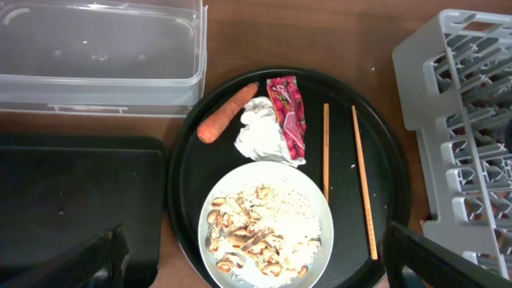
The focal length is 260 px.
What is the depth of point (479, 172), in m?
0.336
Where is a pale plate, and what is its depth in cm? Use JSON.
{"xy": [268, 224], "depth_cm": 35.8}
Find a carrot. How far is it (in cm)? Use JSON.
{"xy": [226, 113], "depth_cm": 38.3}
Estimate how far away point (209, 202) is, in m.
0.358
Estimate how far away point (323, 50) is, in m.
0.474
